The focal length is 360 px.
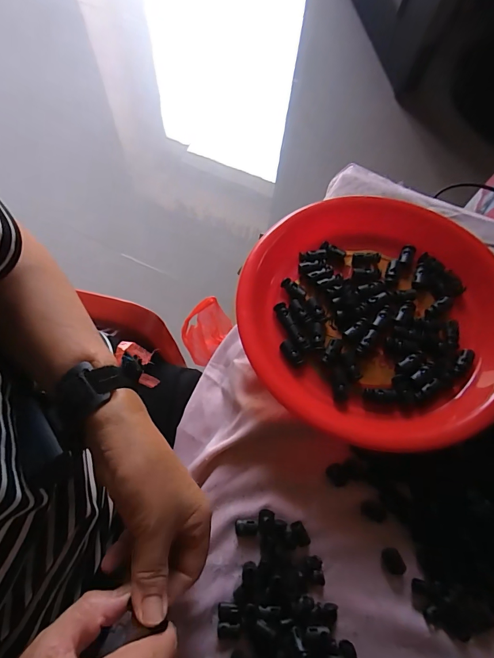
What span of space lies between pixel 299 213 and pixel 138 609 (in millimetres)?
372

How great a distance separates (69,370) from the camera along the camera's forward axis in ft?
0.818

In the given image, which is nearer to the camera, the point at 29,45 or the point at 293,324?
the point at 293,324

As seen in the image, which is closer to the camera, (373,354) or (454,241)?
(373,354)

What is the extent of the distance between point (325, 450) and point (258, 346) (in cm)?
11.6

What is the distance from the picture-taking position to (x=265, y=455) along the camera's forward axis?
32.7cm

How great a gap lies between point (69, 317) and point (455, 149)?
1269mm

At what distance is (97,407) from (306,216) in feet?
0.937

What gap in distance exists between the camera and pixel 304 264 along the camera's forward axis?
386 mm

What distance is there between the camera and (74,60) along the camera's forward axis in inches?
70.67

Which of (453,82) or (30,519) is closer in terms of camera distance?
(30,519)

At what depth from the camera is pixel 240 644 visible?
26.4 cm

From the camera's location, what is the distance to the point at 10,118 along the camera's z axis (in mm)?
1932

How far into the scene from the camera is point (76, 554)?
0.277 meters

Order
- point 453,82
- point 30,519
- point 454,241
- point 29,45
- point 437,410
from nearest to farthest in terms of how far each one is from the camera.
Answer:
point 30,519 < point 437,410 < point 454,241 < point 453,82 < point 29,45

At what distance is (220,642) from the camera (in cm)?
26.7

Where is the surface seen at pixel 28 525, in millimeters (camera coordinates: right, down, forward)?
(-166, 150, 242)

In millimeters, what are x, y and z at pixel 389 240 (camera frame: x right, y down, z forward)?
(147, -87, 412)

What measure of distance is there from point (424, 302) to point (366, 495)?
19.4 cm

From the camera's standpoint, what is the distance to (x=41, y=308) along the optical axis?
0.266 meters

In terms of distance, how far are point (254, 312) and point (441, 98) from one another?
1.077 m

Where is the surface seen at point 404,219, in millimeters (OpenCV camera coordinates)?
(160, -107, 411)

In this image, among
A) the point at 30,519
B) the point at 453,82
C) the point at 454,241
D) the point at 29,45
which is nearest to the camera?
the point at 30,519
